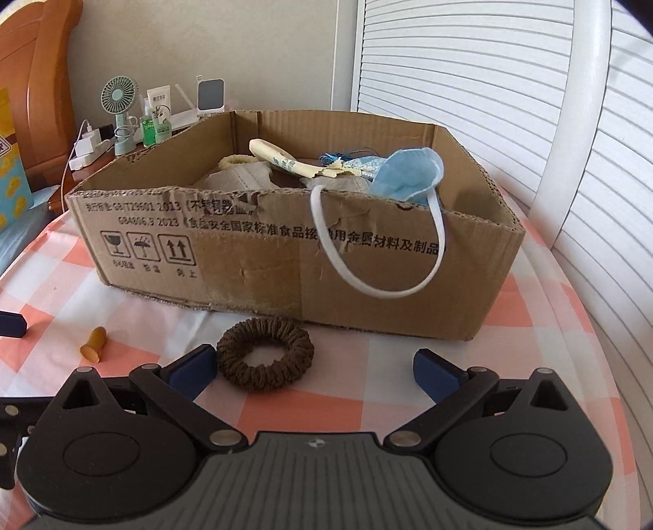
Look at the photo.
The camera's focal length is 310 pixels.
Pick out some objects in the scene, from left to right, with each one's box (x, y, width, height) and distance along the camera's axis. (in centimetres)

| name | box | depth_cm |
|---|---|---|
| cardboard box | [67, 111, 457, 229] | 14.4 |
| white power strip | [69, 137, 46, 44] | 56.2 |
| small orange-brown object | [80, 327, 27, 36] | 13.8 |
| green handheld fan | [101, 76, 37, 80] | 53.7 |
| green bottle | [141, 98, 15, 50] | 59.9 |
| white tube | [147, 85, 24, 38] | 52.2 |
| white electronic device | [197, 76, 28, 40] | 58.5 |
| brown hair tie | [216, 317, 98, 76] | 15.1 |
| blue face mask | [369, 148, 75, 57] | 11.2 |

